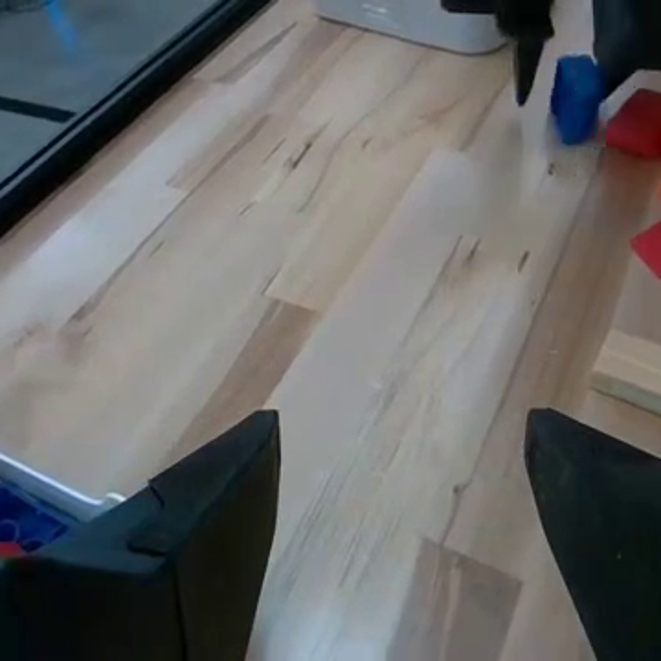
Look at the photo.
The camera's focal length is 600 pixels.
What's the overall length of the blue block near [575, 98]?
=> 0.050 m
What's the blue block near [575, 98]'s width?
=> 0.029 m
